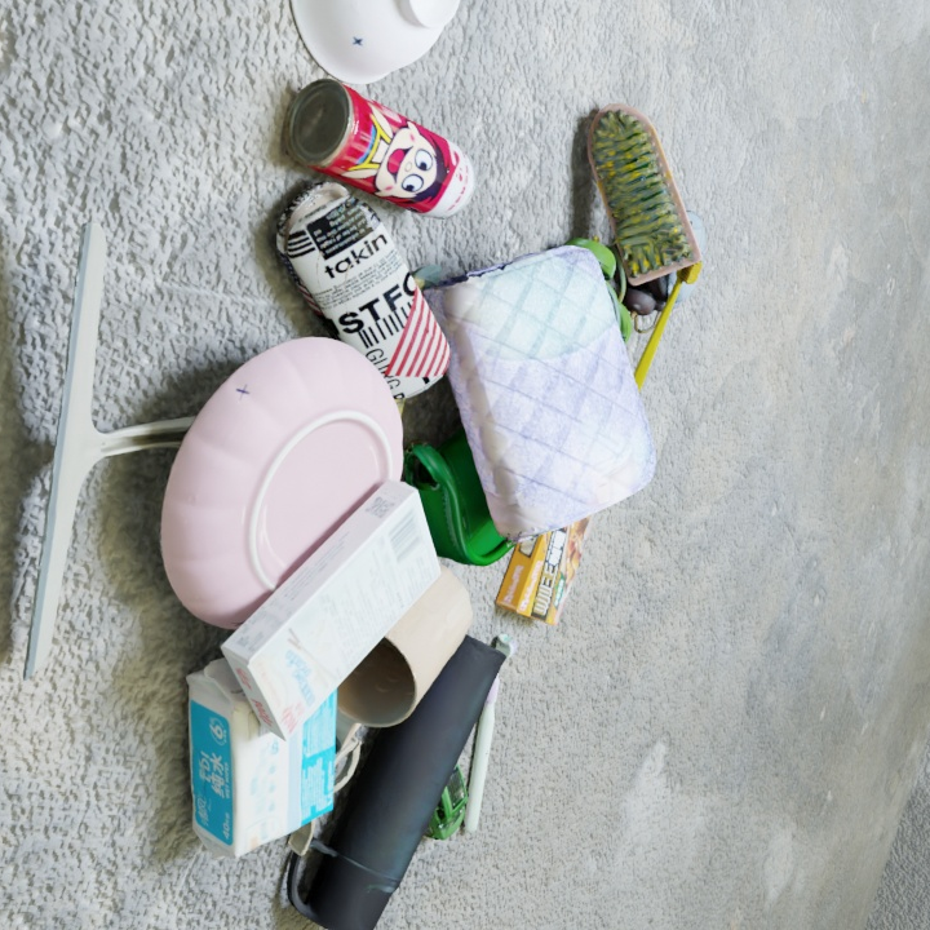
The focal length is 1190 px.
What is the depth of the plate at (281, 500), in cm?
72.9
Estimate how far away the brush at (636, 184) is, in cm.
97.6
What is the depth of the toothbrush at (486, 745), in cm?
106.3
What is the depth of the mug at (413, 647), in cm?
85.6
